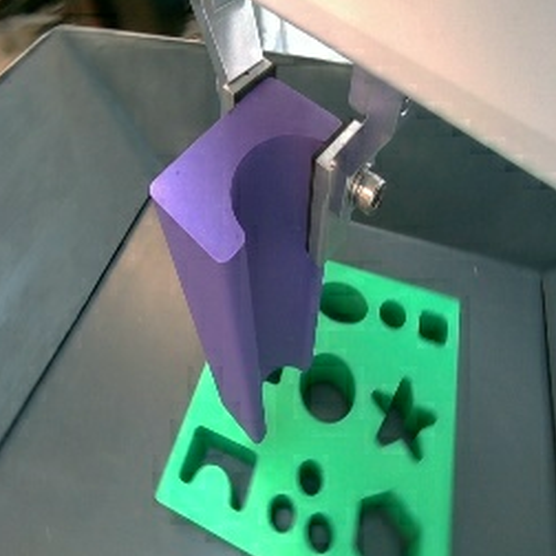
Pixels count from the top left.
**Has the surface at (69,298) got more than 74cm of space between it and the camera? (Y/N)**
N.

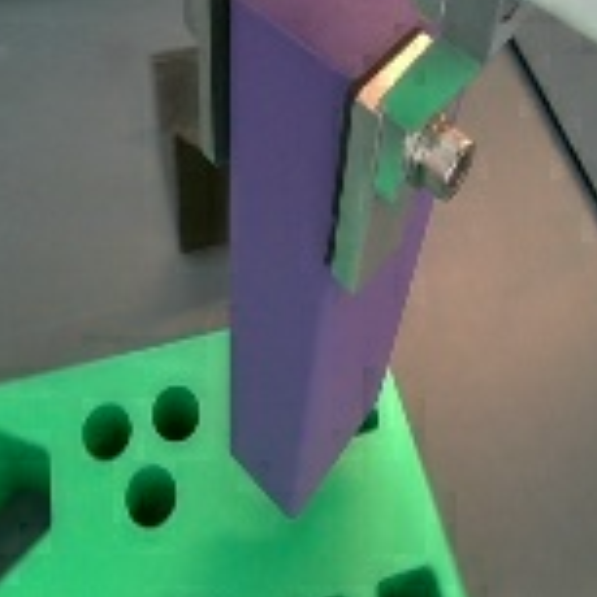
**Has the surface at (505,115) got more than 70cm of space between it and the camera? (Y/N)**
N.

